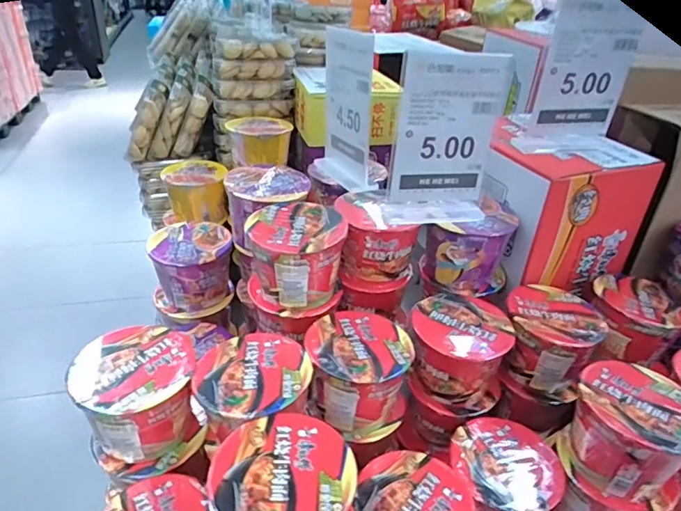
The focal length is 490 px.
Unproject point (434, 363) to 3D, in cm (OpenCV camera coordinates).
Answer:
(12.1, 13.9, 63.3)

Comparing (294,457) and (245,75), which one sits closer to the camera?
(294,457)

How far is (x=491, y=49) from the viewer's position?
1.237 meters

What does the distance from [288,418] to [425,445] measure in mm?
292

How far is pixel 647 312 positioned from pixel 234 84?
2.863 feet

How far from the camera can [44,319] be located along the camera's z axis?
2.322 meters

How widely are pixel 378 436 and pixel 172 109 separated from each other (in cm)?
79.4

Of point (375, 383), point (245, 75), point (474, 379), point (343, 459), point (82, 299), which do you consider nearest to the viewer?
point (343, 459)

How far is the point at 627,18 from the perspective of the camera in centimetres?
70.0

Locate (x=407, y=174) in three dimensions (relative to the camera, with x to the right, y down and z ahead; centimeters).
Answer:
(9.2, -11.1, 67.4)

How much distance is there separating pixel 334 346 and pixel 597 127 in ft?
1.787

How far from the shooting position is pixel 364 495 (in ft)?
1.817

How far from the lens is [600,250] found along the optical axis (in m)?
0.772

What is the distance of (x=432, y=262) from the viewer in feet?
2.514

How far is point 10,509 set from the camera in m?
1.845

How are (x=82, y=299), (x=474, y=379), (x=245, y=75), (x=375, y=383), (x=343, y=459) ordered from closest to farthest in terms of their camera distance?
(x=343, y=459)
(x=375, y=383)
(x=474, y=379)
(x=245, y=75)
(x=82, y=299)

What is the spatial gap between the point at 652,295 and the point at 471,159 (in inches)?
13.43

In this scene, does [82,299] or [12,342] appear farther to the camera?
[82,299]

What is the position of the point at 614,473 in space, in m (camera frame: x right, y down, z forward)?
(0.303, 0.241, 0.544)

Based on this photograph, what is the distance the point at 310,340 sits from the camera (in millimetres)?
611

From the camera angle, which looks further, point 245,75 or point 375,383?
point 245,75

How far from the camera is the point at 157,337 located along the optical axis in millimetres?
585

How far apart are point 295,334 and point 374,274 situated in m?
0.146
